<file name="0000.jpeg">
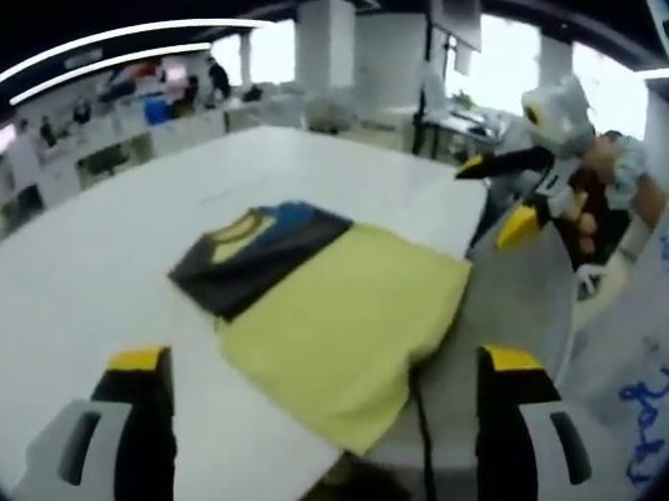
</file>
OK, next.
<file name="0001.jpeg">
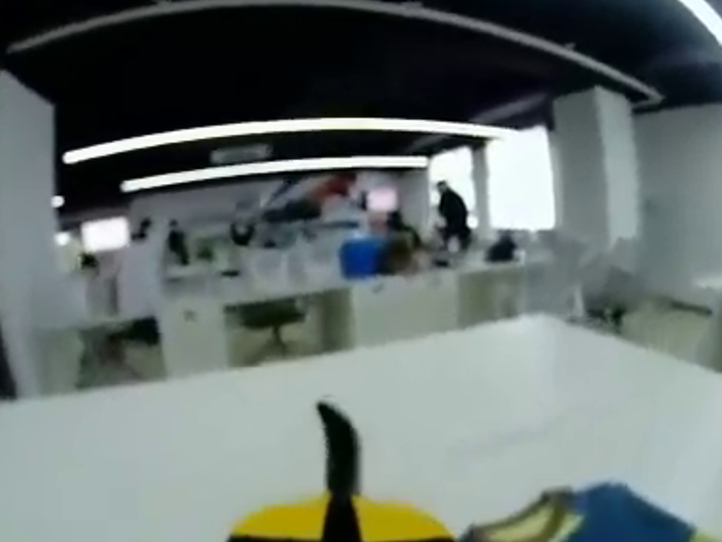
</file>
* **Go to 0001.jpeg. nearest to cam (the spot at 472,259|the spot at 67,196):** the spot at 472,259
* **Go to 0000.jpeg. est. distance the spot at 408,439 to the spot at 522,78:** 4.75 meters
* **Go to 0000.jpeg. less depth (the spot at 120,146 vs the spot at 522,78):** the spot at 120,146
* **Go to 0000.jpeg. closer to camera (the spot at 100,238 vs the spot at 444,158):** the spot at 100,238
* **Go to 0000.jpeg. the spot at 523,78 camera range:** 2.69 meters
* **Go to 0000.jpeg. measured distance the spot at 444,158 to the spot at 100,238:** 2.96 meters
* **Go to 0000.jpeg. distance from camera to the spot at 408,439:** 0.21 meters
